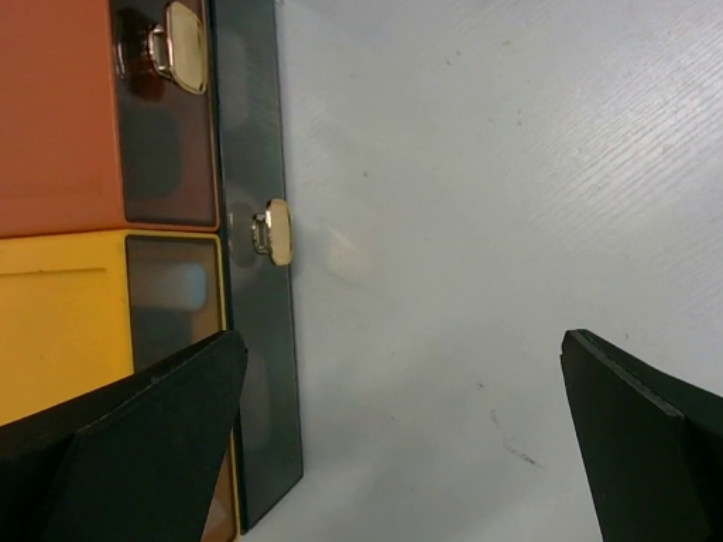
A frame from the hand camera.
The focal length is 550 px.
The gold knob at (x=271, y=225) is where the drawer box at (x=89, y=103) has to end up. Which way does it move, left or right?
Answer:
Right.
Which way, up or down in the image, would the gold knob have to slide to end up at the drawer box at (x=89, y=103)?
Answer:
Up.
